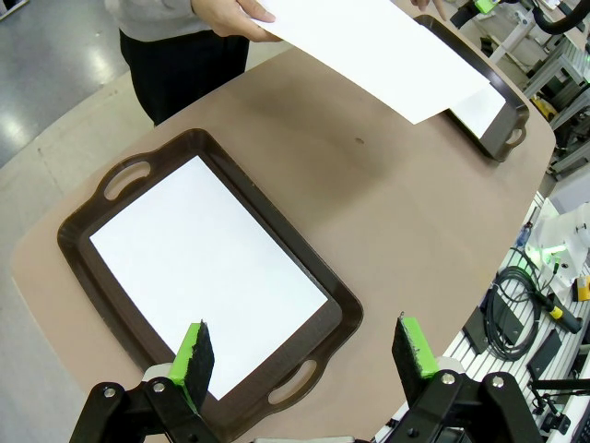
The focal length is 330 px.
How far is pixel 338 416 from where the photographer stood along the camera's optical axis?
0.430 meters

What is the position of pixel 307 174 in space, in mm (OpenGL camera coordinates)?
(20, 82, -532)

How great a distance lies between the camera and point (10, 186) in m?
1.224

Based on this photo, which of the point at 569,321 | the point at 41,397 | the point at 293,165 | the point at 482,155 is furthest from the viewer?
the point at 41,397

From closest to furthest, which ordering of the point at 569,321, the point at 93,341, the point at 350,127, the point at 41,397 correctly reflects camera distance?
the point at 93,341 < the point at 350,127 < the point at 569,321 < the point at 41,397

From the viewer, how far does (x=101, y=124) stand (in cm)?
140.5

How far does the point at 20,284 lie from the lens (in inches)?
15.43

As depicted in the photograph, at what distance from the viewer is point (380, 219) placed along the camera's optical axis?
1.750 ft

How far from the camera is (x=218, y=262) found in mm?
459

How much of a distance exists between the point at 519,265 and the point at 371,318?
54.5 centimetres

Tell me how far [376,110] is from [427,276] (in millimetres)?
322

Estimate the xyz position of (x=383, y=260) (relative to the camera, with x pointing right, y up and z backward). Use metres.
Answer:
(0.139, -0.055, -0.514)

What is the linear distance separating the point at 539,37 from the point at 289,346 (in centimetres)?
385.3

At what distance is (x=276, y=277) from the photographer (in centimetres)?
46.8

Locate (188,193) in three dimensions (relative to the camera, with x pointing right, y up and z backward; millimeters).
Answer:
(-159, 49, -480)

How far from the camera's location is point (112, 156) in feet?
4.487

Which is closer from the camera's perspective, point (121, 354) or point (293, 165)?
point (121, 354)

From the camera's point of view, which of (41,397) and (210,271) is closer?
(210,271)

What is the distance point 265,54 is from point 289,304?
5.744ft

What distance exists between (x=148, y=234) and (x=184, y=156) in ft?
0.443

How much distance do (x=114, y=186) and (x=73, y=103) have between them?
1.423 m

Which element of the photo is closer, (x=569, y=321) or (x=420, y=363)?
(x=420, y=363)

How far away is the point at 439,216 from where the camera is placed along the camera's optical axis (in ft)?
1.832
